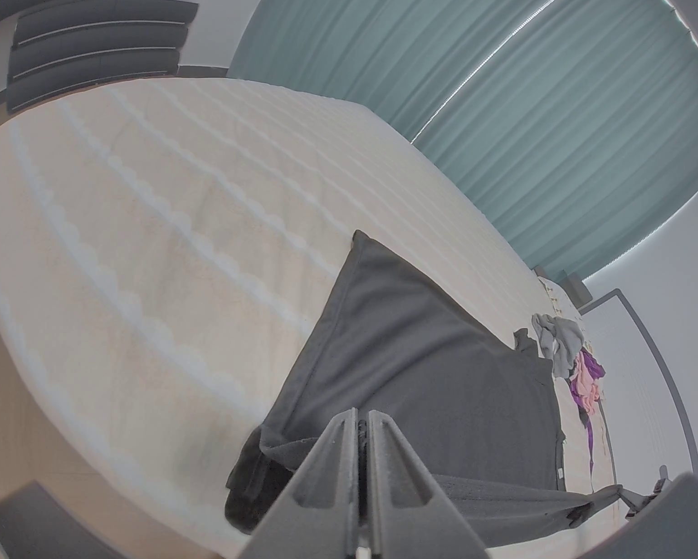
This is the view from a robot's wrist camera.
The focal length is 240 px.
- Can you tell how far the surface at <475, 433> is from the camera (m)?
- That's 0.219 metres.
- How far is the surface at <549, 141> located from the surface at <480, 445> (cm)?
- Estimated: 174.2 centimetres.
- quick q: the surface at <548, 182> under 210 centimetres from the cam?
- yes
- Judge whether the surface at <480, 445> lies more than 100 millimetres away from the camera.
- yes
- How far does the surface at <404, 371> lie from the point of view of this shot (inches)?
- The depth is 8.6 inches.
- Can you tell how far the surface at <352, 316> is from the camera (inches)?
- Looks like 8.9 inches.
